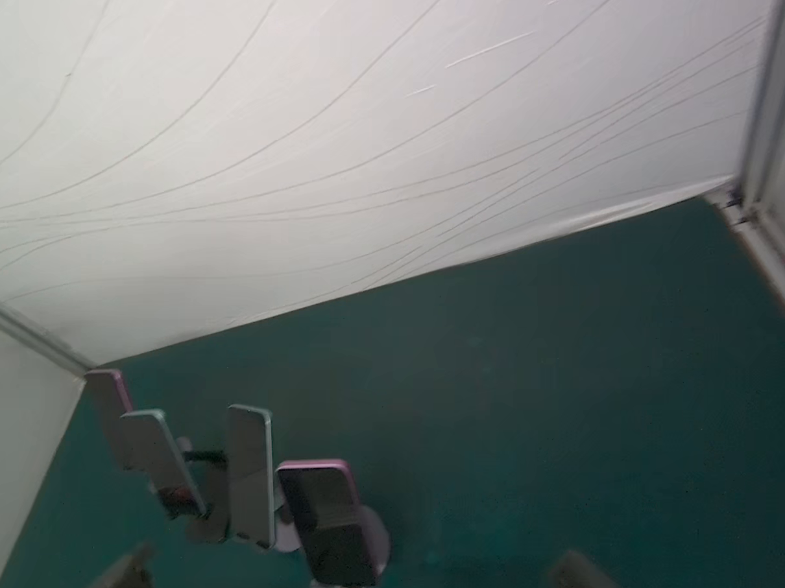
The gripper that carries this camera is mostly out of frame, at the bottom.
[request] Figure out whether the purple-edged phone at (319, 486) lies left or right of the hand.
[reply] left
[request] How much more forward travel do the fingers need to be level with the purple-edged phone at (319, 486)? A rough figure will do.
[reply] Estimated 23 centimeters.
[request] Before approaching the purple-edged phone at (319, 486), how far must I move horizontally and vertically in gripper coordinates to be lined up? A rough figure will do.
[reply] Go 3 centimeters to the left and 20 centimeters down.
